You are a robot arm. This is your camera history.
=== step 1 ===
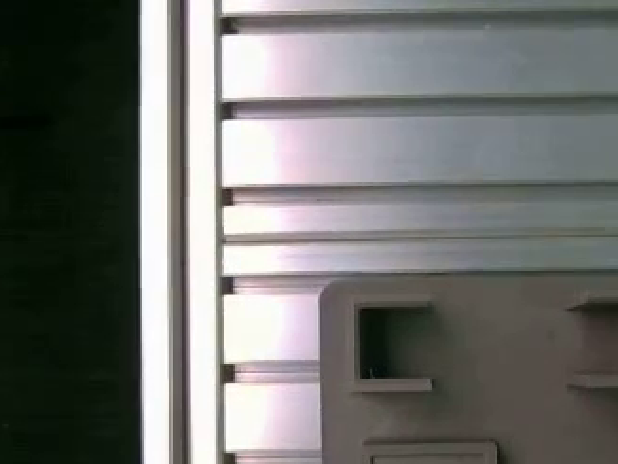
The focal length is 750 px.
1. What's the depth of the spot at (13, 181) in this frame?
4.2 ft
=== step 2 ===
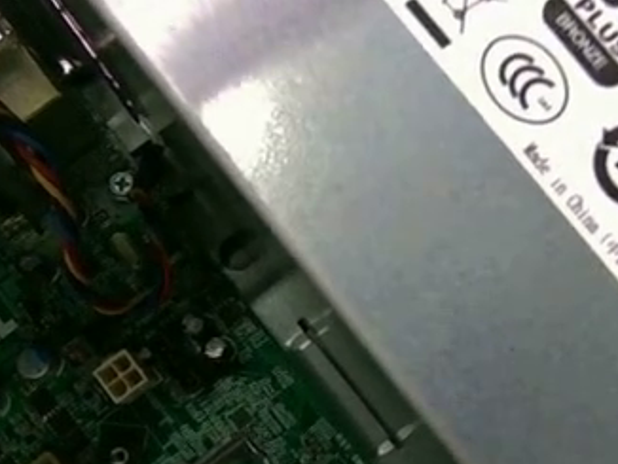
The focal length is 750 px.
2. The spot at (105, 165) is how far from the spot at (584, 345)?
0.6 ft
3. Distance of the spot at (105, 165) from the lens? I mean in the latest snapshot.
0.7 ft
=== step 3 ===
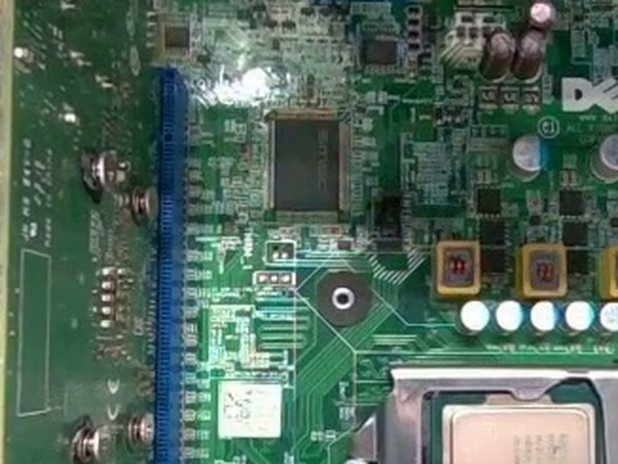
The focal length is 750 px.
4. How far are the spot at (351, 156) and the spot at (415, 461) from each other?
0.2 ft
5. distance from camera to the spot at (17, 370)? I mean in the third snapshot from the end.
4.1 ft
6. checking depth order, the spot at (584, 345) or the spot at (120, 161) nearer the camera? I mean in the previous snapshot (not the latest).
the spot at (584, 345)
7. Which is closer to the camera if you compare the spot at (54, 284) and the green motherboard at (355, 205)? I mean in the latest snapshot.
the spot at (54, 284)
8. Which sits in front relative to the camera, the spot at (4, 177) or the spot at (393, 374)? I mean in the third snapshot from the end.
the spot at (393, 374)
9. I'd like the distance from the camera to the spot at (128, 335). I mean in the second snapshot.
0.6 ft
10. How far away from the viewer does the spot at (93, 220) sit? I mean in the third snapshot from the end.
4.1 ft
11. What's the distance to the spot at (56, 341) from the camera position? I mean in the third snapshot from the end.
4.1 ft
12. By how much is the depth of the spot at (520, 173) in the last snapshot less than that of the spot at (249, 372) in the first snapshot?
0.6 ft
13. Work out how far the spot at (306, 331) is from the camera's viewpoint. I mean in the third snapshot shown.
0.5 ft
